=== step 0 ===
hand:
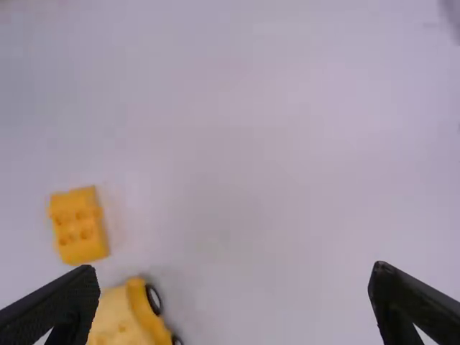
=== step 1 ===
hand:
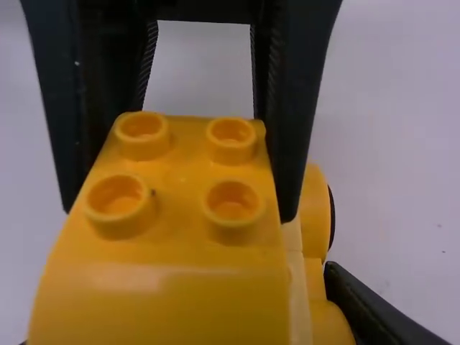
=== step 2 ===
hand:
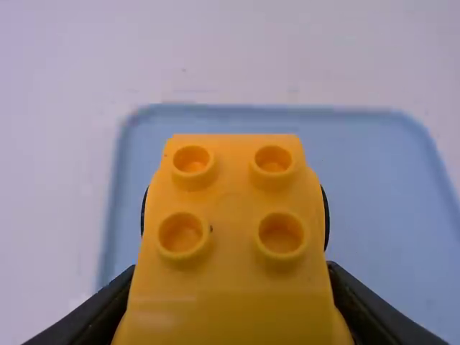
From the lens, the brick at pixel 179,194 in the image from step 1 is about 5 cm away.
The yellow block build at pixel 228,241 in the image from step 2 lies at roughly 7 cm from the camera.
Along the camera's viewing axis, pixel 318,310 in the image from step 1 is 6 cm out.
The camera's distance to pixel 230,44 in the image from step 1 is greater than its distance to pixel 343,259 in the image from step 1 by 9 cm.
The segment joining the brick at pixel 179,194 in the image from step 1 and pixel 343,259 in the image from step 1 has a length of 8 cm.
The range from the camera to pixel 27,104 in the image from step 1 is 16 cm.
